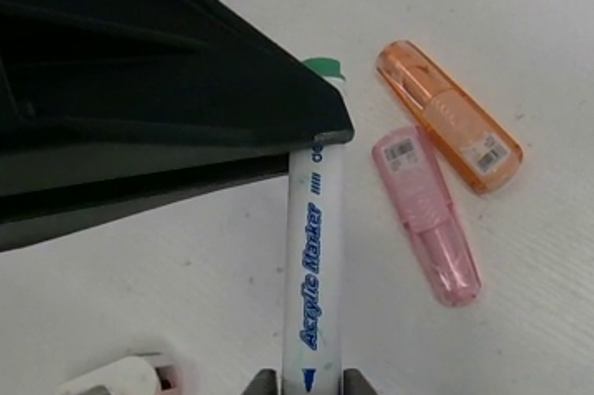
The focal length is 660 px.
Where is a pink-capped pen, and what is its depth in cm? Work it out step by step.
Position in the image: (405, 158)
Endpoints: (392, 132), (469, 301)
Size in the image = √((469 - 392)² + (301 - 132)²) = 186 px
Physical size ≈ 8.5 cm
Depth = focal length · physical size / size in the image = 660 · 8.5 / 186 = 30.2 cm
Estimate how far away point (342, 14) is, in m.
0.324
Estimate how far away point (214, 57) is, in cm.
13.3
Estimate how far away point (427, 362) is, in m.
0.301
